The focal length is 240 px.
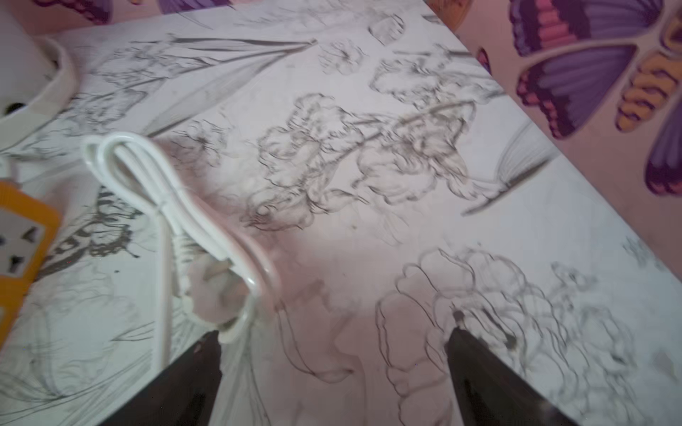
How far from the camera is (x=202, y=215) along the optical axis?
13.9cm

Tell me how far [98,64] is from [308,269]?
337mm

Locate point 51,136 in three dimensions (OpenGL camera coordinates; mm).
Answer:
(-259, 61, -218)

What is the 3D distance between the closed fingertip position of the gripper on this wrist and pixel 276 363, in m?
0.058

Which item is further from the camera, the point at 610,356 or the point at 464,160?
the point at 464,160

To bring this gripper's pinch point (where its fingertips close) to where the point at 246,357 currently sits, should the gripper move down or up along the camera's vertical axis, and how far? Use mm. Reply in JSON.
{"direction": "down", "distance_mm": 27}

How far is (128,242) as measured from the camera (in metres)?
0.167

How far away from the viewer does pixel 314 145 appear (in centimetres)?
20.9

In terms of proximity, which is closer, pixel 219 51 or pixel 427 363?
pixel 427 363

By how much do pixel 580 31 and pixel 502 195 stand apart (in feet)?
0.553

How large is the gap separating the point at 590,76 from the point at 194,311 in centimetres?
34.8

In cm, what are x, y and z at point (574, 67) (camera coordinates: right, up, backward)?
(22.5, 12.3, -22.4)

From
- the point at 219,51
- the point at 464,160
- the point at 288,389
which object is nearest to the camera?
the point at 288,389

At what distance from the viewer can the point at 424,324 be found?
0.142 m

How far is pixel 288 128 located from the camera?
21.9 cm

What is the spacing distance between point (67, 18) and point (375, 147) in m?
0.453

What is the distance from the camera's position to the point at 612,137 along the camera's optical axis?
0.684 feet

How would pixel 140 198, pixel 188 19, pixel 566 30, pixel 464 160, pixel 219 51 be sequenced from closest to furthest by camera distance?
pixel 140 198
pixel 464 160
pixel 566 30
pixel 219 51
pixel 188 19

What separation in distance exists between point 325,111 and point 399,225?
12.6 cm

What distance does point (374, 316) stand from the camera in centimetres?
14.4

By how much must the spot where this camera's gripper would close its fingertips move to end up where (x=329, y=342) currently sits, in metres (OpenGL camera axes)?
(-0.003, -0.021, -0.042)

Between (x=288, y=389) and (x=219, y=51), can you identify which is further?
(x=219, y=51)

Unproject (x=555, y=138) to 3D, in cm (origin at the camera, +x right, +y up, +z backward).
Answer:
(23.5, 6.9, -25.4)

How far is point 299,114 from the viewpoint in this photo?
0.228 m

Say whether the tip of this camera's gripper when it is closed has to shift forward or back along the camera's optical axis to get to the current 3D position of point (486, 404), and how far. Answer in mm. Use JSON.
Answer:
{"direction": "back", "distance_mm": 17}

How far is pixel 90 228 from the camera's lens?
0.565 feet
